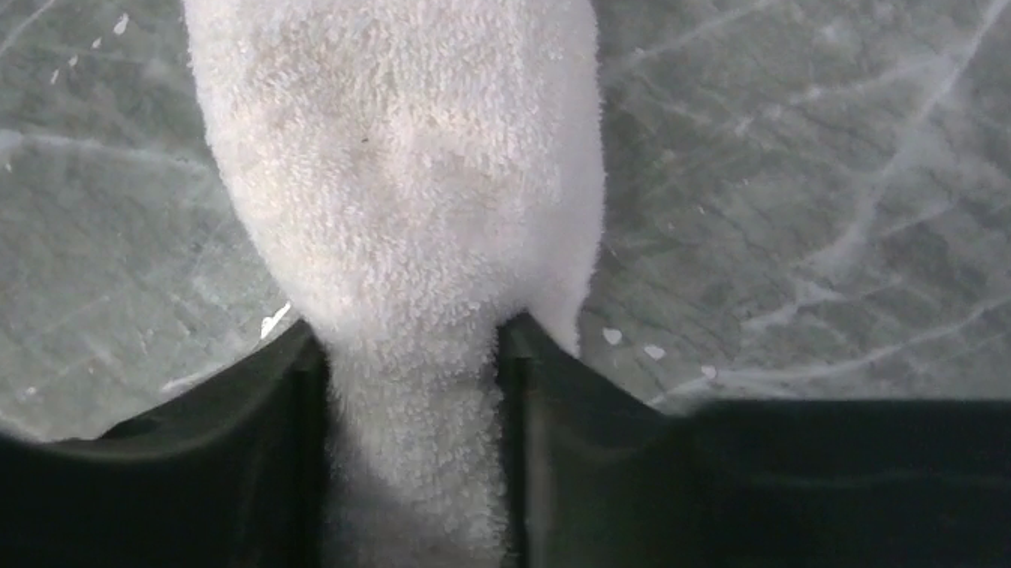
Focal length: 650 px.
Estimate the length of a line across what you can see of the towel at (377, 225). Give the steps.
Real size: about 7.0 cm
Edges: (254, 243), (605, 192)
Size in pixels = sqrt((605 - 254)^2 + (243 - 192)^2) = 355 px
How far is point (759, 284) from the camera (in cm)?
15.4
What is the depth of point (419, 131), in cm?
11.7
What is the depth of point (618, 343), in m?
0.164
